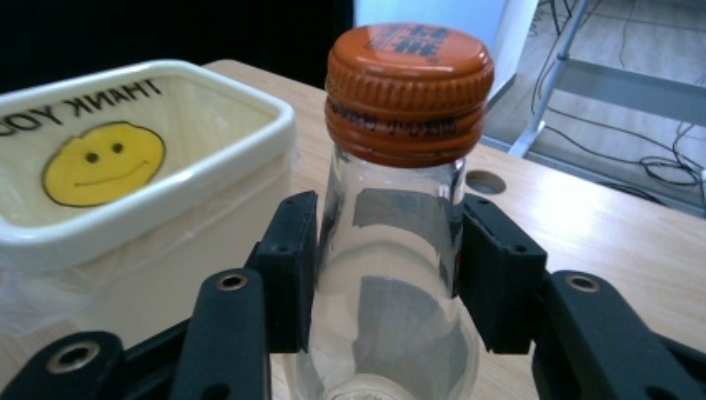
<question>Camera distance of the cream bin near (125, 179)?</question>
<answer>Looks like 29.9 centimetres.</answer>
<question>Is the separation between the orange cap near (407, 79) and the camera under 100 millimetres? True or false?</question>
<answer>True</answer>
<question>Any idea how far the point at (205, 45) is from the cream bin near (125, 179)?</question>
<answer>141.9 centimetres</answer>
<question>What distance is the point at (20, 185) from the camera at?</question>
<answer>Roughly 24.4 centimetres.</answer>
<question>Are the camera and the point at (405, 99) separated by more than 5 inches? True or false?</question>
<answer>False</answer>
